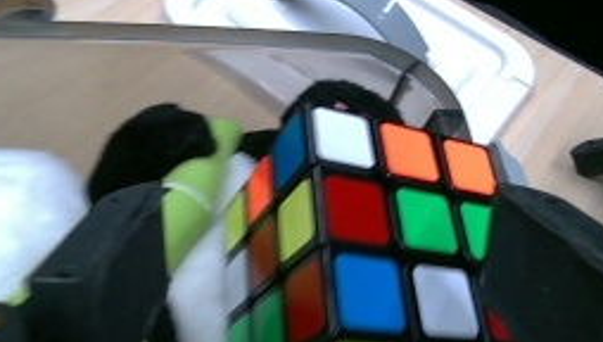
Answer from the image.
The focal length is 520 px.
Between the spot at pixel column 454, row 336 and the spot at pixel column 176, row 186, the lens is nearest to the spot at pixel column 454, row 336.
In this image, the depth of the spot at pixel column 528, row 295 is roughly 8 cm.
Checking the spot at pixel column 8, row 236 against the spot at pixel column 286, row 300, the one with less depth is the spot at pixel column 286, row 300.
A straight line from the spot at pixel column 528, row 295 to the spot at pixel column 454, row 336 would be 2 cm long.
